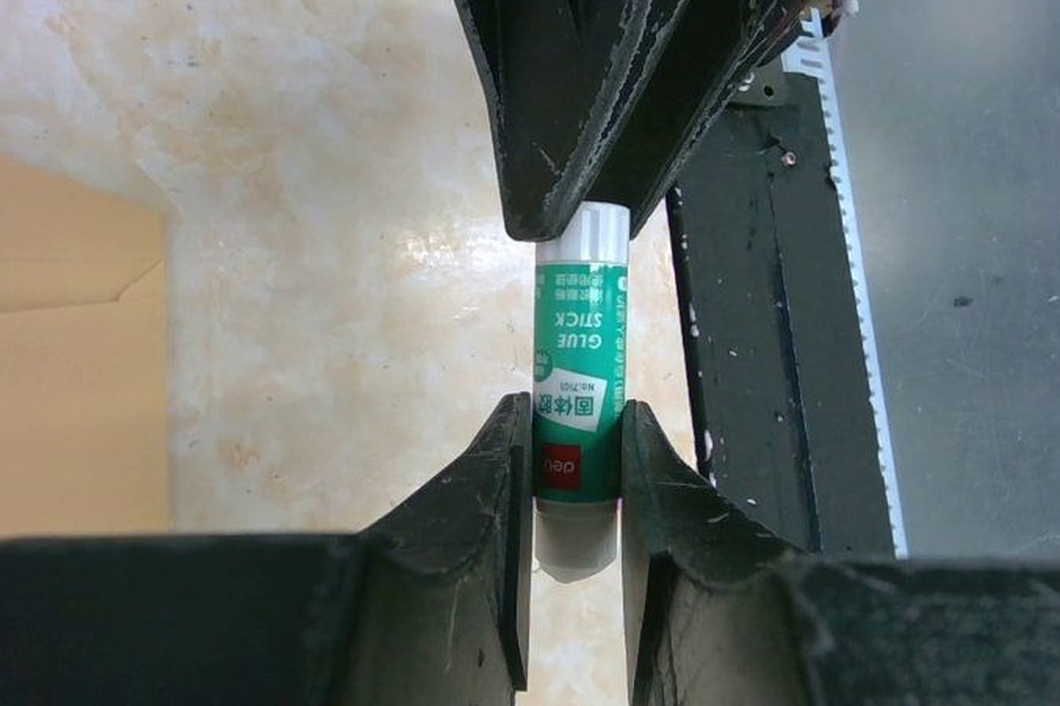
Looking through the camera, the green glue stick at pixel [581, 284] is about 13.3 centimeters away.
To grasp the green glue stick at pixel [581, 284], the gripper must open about 1.8 centimeters.
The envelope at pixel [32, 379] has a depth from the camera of 23.3 centimeters.
